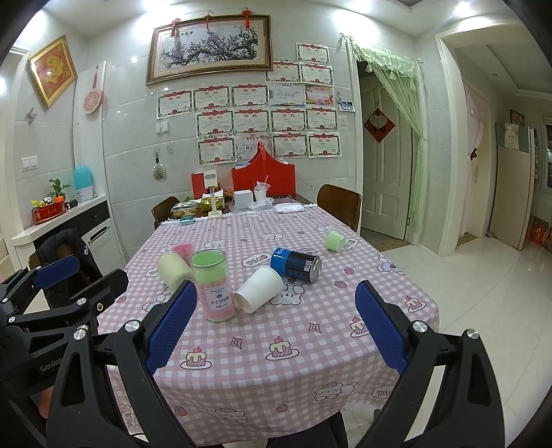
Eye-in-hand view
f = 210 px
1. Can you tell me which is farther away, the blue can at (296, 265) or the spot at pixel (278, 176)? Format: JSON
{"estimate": "spot at pixel (278, 176)"}
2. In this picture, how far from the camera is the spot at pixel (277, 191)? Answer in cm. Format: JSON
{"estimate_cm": 139.5}
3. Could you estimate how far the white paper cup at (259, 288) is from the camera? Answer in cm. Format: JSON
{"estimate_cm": 39.9}
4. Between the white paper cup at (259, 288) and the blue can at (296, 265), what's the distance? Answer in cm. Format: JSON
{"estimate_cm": 11.5}
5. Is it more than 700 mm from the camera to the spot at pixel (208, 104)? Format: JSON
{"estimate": true}
